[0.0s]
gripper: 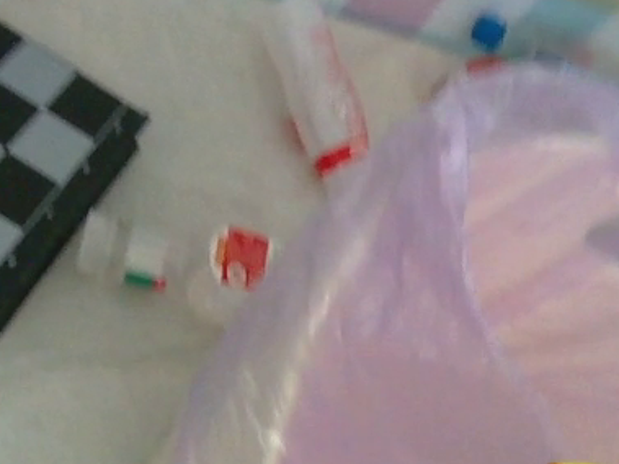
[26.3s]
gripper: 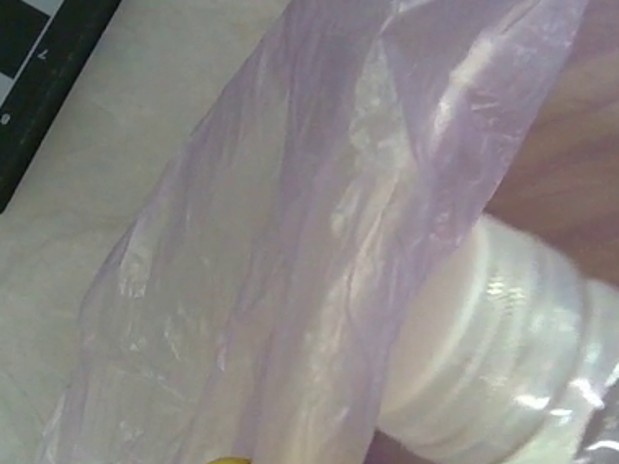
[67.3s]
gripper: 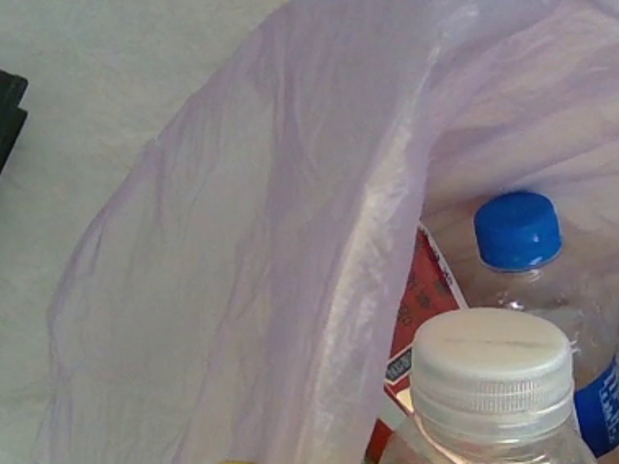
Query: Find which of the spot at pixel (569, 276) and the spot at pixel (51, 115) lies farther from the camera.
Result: The spot at pixel (51, 115).
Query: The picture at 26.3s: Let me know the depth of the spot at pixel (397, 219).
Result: 77 mm.
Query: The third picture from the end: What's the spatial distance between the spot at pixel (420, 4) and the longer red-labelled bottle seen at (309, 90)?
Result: 208 mm.
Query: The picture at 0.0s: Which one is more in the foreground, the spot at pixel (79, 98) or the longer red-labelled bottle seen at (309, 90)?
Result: The spot at pixel (79, 98).
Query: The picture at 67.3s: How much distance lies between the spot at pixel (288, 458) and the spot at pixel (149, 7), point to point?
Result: 408 mm.
